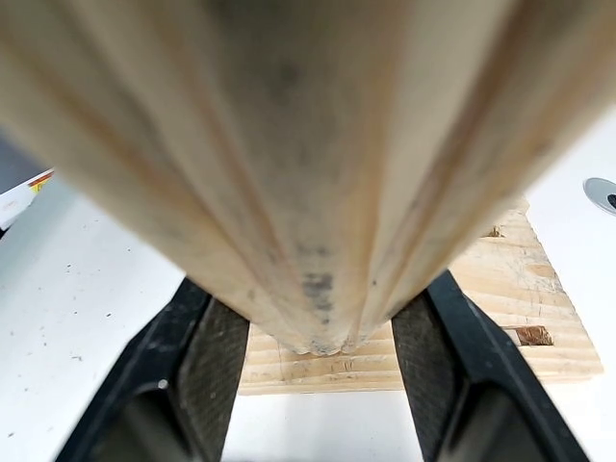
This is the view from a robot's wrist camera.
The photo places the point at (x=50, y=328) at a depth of 20.1 centimeters.
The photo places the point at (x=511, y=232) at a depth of 21.3 centimeters.
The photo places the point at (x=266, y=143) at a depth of 4.3 centimeters.
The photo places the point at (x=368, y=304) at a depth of 6.9 centimeters.
